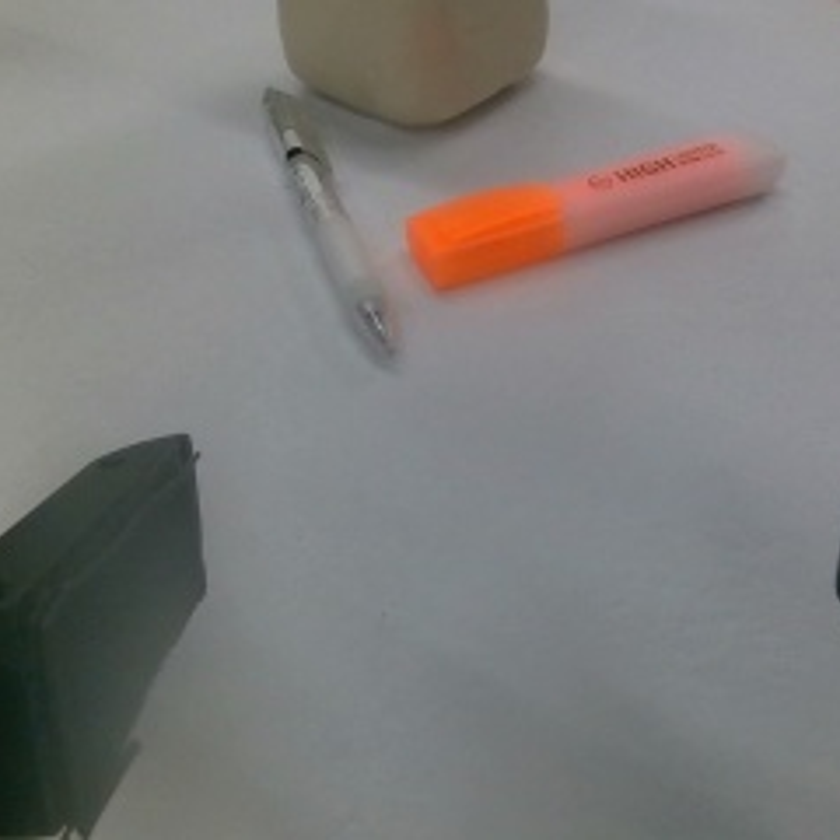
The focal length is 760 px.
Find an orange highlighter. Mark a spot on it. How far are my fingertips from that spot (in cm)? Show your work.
Where the fingertips would meet: at (510, 463), depth ≈ 11.2 cm
Orange highlighter: at (505, 229), depth ≈ 20.8 cm
Forward = object depth - fingertip depth = 20.8 - 11.2 = 9.6 cm
Right of the fingertips ≈ 0.6 cm
Down from the fingertips ≈ -5.8 cm
Total distance = sqrt(forward^2 + right^2 + down^2) = sqrt(9.6^2 + 0.6^2 + (-5.8)^2) = 11.2 cm
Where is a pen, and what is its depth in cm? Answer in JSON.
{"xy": [306, 155], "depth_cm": 24.0}
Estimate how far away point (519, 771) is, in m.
0.126
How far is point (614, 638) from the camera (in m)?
0.142
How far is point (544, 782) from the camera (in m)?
0.125
